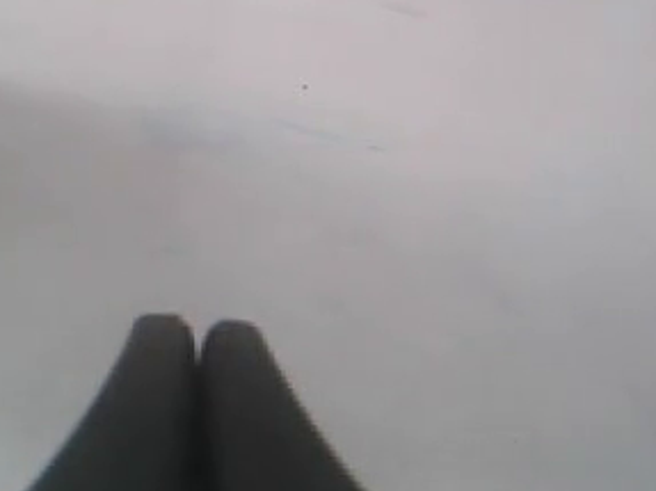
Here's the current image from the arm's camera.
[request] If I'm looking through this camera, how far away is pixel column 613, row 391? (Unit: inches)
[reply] about 16.0 inches
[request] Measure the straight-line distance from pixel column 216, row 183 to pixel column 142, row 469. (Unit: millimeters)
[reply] about 378 millimeters
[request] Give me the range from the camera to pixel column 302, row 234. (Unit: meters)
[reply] about 0.445 meters
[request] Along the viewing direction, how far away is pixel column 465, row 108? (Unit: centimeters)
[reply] about 54.8 centimeters
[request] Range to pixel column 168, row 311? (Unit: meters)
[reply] about 0.395 meters
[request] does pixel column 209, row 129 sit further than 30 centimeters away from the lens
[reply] yes
